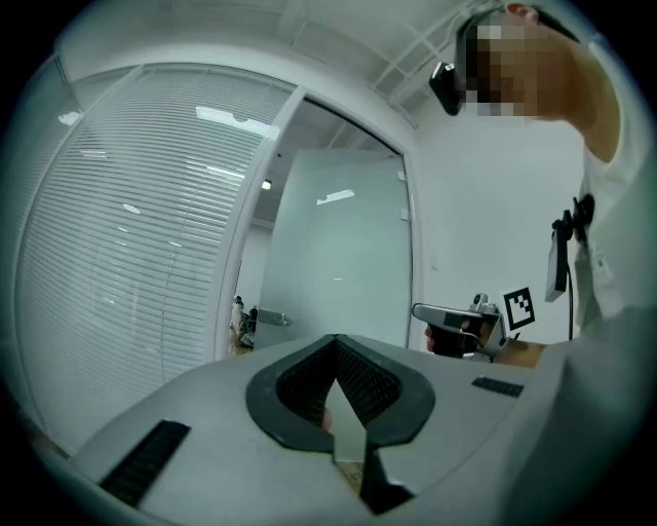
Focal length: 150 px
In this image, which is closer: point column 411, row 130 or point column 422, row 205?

point column 422, row 205

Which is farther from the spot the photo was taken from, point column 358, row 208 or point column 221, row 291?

point column 358, row 208

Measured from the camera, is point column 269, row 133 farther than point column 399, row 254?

no

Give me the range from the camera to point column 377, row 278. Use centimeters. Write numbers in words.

seventy-three centimetres

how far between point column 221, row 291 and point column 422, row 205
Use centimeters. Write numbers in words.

one hundred twenty-one centimetres

